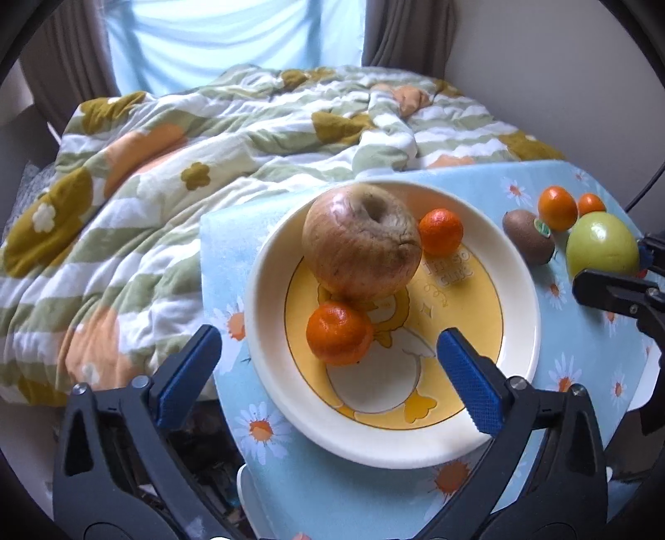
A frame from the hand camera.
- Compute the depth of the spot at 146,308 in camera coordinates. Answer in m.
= 0.35
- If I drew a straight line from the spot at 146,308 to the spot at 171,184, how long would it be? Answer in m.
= 0.26
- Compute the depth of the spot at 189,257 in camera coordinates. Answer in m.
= 0.37
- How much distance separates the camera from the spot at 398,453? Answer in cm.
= 10
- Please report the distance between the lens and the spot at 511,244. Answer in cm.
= 17
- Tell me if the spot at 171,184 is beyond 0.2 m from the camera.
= yes
